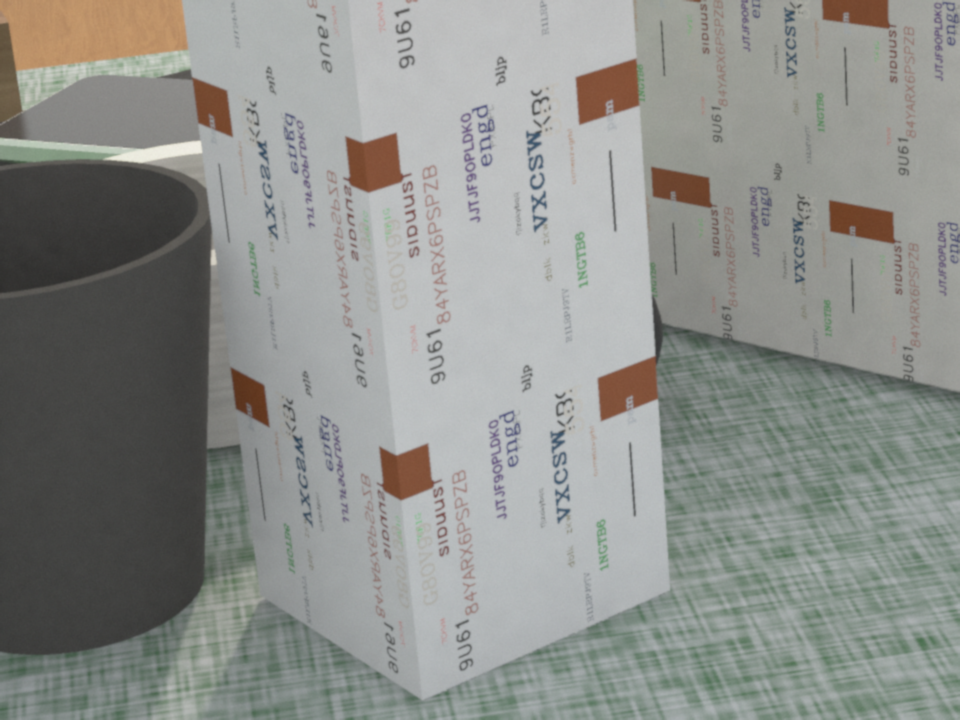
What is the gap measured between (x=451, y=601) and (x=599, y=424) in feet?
0.158

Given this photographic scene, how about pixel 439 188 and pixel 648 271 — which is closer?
pixel 439 188

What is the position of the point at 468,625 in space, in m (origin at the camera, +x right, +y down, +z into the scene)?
(-0.002, 0.054, 0.553)

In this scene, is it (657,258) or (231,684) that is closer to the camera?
(231,684)

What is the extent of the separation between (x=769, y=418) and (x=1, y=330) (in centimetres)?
20.8

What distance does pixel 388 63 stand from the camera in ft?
1.648

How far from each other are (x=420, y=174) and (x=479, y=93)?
0.064 ft

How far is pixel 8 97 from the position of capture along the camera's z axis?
927 mm

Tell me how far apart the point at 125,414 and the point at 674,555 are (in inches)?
5.04

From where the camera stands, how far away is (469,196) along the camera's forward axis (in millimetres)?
522

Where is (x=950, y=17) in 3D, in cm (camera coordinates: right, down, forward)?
(10.9, -7.9, 62.4)

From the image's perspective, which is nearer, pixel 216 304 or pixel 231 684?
pixel 231 684

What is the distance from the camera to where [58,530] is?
567 millimetres

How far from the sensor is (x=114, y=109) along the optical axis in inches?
35.60

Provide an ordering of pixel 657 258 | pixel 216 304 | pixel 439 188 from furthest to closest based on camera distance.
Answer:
pixel 657 258, pixel 216 304, pixel 439 188

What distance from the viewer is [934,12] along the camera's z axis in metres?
0.627

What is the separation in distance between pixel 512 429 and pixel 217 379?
137mm

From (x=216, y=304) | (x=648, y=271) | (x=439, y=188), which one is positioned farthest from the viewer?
(x=216, y=304)

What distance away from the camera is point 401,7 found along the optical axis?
0.501 metres

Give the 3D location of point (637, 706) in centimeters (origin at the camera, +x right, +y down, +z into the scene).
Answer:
(3.2, 7.0, 54.4)

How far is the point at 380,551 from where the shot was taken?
1.795 feet

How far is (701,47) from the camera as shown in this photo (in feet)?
2.213

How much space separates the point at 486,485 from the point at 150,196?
11.4 centimetres
